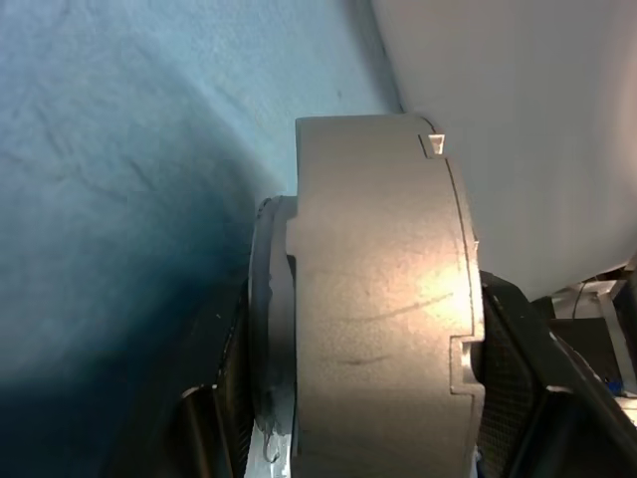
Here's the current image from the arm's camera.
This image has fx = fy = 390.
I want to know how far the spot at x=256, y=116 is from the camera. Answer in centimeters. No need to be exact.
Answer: 16 centimeters.
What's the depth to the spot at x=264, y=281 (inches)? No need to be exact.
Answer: 3 inches.
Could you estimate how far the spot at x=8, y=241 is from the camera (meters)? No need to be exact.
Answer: 0.07 meters.
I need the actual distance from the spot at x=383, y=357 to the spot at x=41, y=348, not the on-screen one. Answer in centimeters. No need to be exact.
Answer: 6 centimeters.
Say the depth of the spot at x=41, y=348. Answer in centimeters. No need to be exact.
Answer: 7 centimeters.
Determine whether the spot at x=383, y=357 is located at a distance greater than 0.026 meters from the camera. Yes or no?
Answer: Yes.
